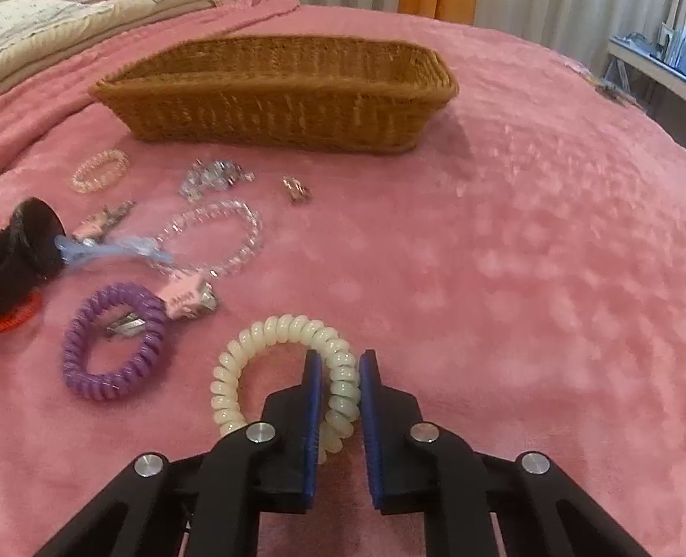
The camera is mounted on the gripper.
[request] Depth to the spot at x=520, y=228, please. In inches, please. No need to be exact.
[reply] ~8in.
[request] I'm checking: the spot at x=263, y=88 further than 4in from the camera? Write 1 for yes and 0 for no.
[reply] 1
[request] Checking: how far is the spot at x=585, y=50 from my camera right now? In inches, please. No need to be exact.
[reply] ~56in.
